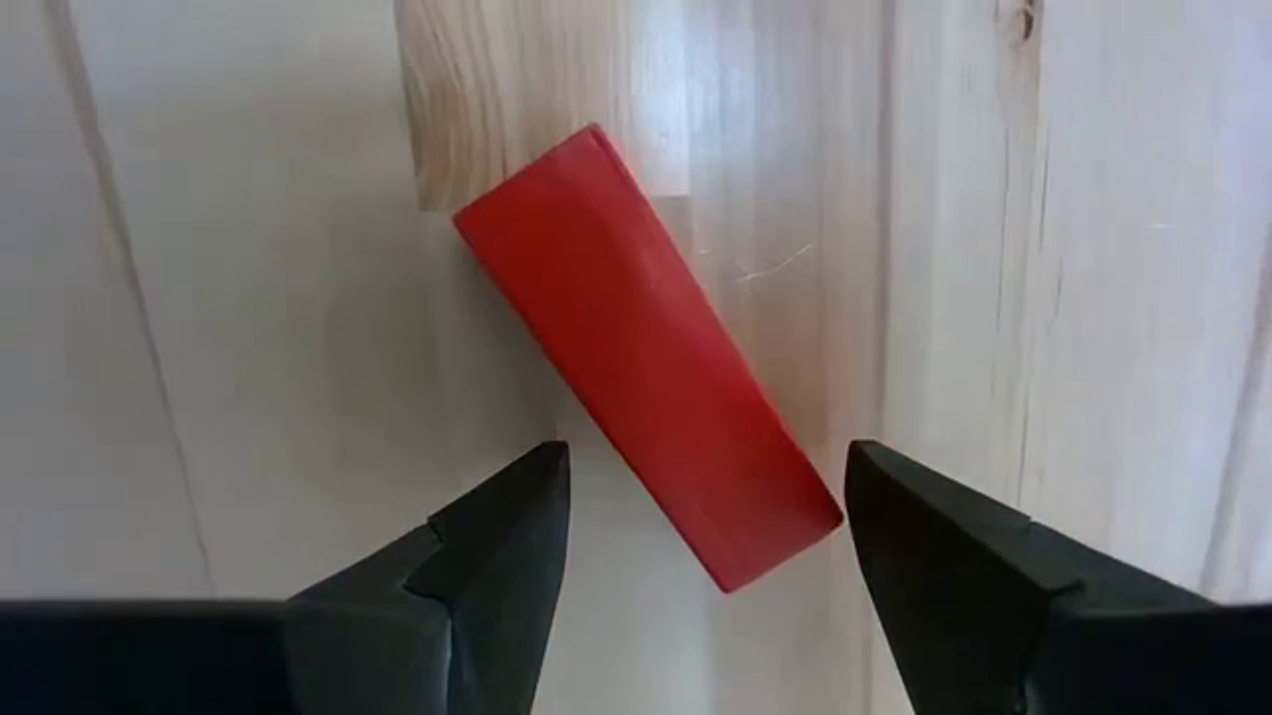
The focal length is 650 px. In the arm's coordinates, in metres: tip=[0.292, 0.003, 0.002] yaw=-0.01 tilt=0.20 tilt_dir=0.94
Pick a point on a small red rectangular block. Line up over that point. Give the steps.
Small red rectangular block: pixel (563, 231)
Spot straight below the gripper: (705, 470)
Gap right in the image ≈ -0.022 m
Gap up in the image ≈ 0.039 m
Image right, in the arm's axes = (cos(yaw), sin(yaw)) = (cos(-0.01), sin(-0.01)) = (1.000, -0.010)
Image up, in the arm's axes = (-sin(yaw), cos(yaw)) = (0.010, 1.000)
Move = gap right × image right + gap up × image up = -0.022 × (1.000, -0.010) + 0.039 × (0.010, 1.000) = (-0.022, 0.039) m
New position = tip + move = (0.292, 0.003) + (-0.022, 0.039) = (0.270, 0.042) m
Distance to move = √((-0.022)² + 0.039²) = 0.045 m
Lined up before moving (within 0.02 m)? 0.045 ≥ 0.02, so no
